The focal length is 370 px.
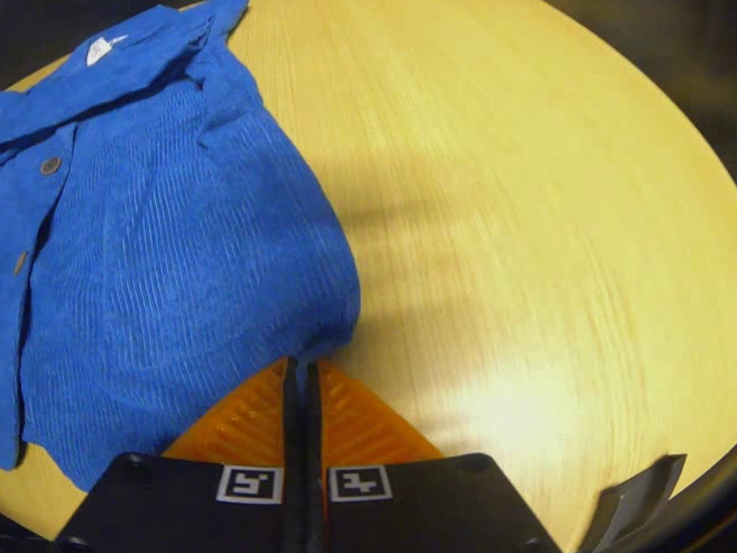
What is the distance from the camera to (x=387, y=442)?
98 mm

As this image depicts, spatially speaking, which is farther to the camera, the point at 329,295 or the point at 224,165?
the point at 224,165

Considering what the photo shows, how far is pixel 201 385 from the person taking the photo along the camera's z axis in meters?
0.14

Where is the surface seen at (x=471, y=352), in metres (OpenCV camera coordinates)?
(0.049, 0.041, 0.160)

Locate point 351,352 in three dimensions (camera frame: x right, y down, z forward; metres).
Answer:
(-0.007, 0.040, 0.163)

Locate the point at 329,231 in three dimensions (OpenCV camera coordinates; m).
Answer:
(-0.019, -0.024, 0.171)

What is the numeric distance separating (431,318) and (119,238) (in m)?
0.18

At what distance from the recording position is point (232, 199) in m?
0.18

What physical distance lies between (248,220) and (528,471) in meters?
0.20

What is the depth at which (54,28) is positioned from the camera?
0.912 ft

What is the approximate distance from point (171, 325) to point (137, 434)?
0.07m

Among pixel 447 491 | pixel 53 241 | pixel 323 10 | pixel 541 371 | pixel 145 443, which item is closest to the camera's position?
pixel 447 491

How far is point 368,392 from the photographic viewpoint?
4.99 inches

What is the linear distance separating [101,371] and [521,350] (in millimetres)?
206

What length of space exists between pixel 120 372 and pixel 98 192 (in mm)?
152

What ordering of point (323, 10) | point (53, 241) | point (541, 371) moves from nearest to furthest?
point (541, 371), point (53, 241), point (323, 10)

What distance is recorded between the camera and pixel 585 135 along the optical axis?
20.9 centimetres

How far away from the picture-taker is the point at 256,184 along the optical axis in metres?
0.18

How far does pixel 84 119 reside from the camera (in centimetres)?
23.6

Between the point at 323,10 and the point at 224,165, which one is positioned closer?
the point at 224,165

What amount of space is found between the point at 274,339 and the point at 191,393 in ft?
0.16

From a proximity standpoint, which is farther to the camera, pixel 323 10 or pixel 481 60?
pixel 323 10

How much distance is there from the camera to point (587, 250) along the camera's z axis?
6.94 inches
